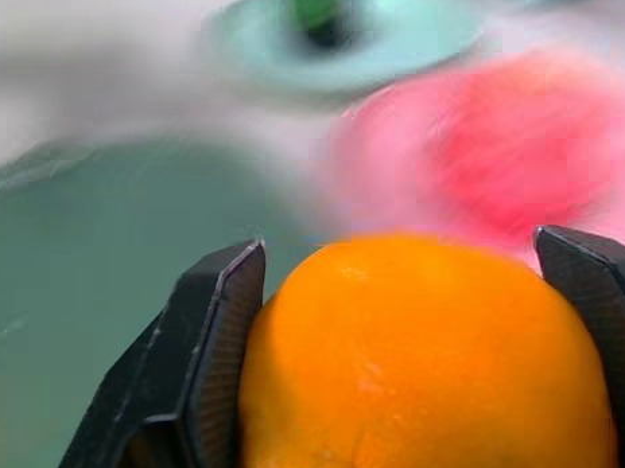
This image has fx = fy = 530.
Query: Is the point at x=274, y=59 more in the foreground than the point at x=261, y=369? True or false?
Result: false
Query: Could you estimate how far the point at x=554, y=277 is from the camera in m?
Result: 0.089 m
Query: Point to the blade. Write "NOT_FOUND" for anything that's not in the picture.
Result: NOT_FOUND
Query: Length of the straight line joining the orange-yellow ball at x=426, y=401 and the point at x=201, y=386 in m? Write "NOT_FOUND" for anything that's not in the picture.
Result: 0.026 m
